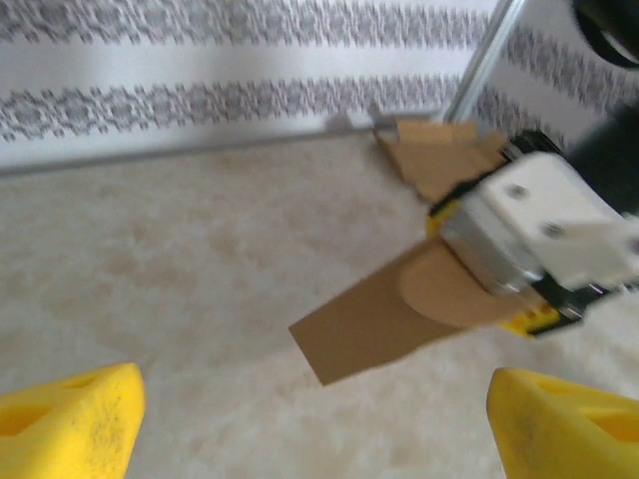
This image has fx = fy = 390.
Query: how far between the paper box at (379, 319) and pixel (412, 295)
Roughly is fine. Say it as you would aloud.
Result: six centimetres
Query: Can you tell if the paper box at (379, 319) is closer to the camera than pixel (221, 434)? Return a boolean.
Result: true
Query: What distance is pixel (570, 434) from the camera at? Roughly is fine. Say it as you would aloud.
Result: seven centimetres
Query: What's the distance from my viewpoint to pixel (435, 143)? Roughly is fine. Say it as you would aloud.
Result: eighty-seven centimetres
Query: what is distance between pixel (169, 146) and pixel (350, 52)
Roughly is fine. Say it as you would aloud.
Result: thirty-seven centimetres
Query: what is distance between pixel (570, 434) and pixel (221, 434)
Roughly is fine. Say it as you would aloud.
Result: thirty-seven centimetres
